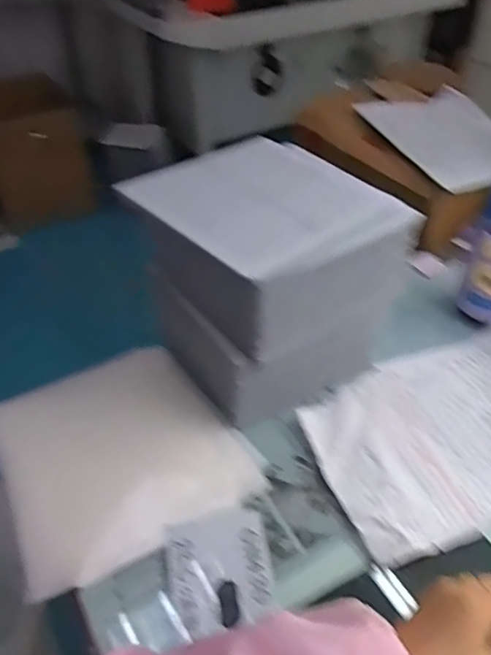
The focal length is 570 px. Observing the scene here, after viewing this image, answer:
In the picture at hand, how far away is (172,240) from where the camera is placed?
1.872 metres

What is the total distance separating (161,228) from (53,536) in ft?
5.031

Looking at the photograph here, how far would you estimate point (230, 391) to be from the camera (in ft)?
1.705

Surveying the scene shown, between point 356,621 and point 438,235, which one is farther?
point 438,235

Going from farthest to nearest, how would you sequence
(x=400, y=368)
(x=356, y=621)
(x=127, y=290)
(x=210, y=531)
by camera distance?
(x=127, y=290) → (x=400, y=368) → (x=210, y=531) → (x=356, y=621)

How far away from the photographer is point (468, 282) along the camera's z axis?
0.651 meters

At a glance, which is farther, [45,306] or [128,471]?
[45,306]

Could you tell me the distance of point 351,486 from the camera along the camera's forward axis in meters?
0.504

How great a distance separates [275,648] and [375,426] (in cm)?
26.4

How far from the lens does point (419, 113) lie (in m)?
1.031

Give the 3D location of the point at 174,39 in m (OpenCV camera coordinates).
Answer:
(-0.271, -1.098, 2.239)

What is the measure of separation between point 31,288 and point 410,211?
5.443ft

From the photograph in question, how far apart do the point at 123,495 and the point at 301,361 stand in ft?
0.670

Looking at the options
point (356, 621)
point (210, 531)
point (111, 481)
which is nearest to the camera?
point (356, 621)

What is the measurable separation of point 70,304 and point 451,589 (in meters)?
1.758

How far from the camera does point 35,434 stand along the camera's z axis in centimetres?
55.5

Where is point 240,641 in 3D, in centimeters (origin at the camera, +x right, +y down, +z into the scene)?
(-0.4, 19.6, 34.3)

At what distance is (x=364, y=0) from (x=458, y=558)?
2.609 metres

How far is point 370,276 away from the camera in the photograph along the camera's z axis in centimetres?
50.5

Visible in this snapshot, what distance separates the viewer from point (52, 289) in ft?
6.281

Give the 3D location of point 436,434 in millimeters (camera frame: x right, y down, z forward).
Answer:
(190, 106, 552)

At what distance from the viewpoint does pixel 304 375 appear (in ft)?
1.794

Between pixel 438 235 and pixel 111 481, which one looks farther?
pixel 438 235
